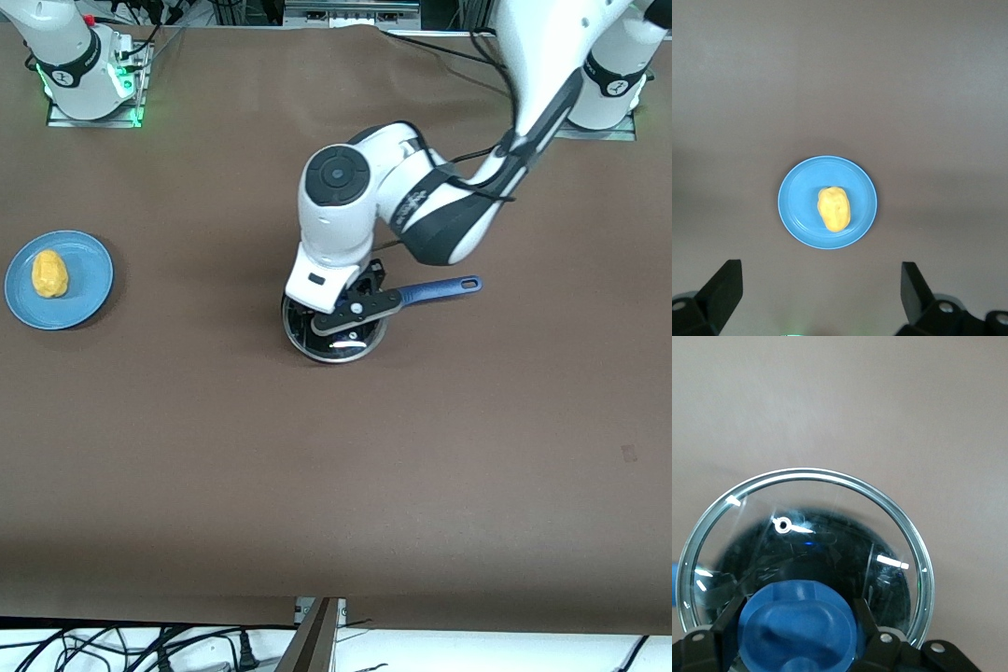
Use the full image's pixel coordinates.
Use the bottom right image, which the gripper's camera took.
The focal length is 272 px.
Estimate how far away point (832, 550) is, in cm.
17.8
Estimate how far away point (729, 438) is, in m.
0.29
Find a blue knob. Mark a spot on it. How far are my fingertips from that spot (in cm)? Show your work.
Where the fingertips would meet: at (799, 609), depth ≈ 16.4 cm
Blue knob: at (800, 633), depth ≈ 13.2 cm
Ahead = object depth - fingertip depth = 13.2 - 16.4 = -3.2 cm
Right of the fingertips ≈ 0.3 cm
Down from the fingertips ≈ 0.0 cm
Straight-line distance = √(ahead² + right² + down²) = √((-3.2)² + 0.3² + 0.0²) = 3.2 cm
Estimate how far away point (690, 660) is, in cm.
9.1
